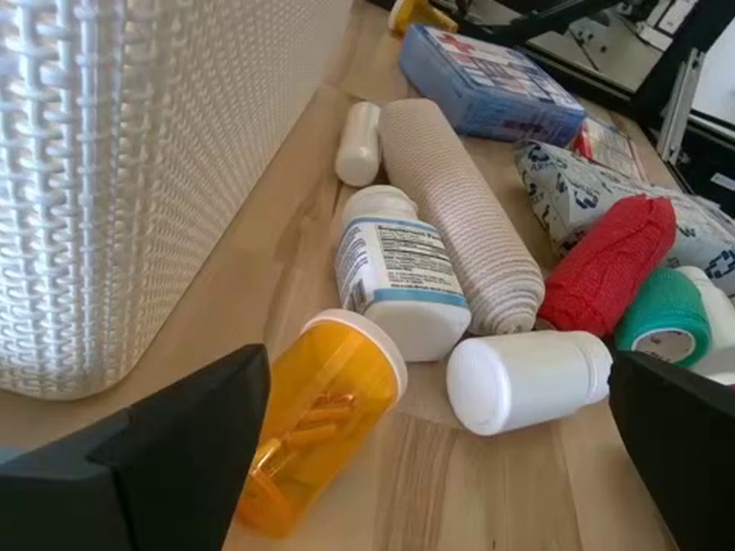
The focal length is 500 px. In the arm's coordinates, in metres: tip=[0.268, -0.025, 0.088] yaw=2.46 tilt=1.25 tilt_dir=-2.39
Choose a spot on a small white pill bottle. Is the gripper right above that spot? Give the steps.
Small white pill bottle: at (395, 274)
Going straight down, the gripper lands at: (322, 535)
Offset right in the picture: about 0.010 m
Offset up in the picture: about 0.094 m
Picture right, in the arm's axes = (cos(yaw), sin(yaw)) = (cos(2.46), sin(2.46)) = (-0.777, 0.630)
Picture up, in the arm's axes = (-sin(yaw), cos(yaw)) = (-0.630, -0.777)
Move = offset right * picture right + offset up * picture up = 0.010 * (-0.777, 0.630) + 0.094 * (-0.630, -0.777) = (-0.067, -0.067) m
New position = tip + move = (0.268, -0.025) + (-0.067, -0.067) = (0.201, -0.092) m
Distance to move = sqrt((-0.067)^2 + (-0.067)^2) = 0.095 m
Lined up (within 0.02 m)? 0.095 >= 0.02, so no
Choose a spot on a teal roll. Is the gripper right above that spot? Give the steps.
Teal roll: at (663, 329)
Going straight down, the gripper lands at: (322, 535)
Offset right in the picture: about 0.170 m
Offset up in the picture: about 0.120 m
Picture right, in the arm's axes = (cos(yaw), sin(yaw)) = (cos(2.46), sin(2.46)) = (-0.777, 0.630)
Picture up, in the arm's axes = (-sin(yaw), cos(yaw)) = (-0.630, -0.777)
Move = offset right * picture right + offset up * picture up = 0.170 * (-0.777, 0.630) + 0.120 * (-0.630, -0.777) = (-0.208, 0.014) m
New position = tip + move = (0.268, -0.025) + (-0.208, 0.014) = (0.060, -0.011) m
Distance to move = sqrt((-0.208)^2 + 0.014^2) = 0.208 m
Lined up (within 0.02 m)? 0.208 >= 0.02, so no
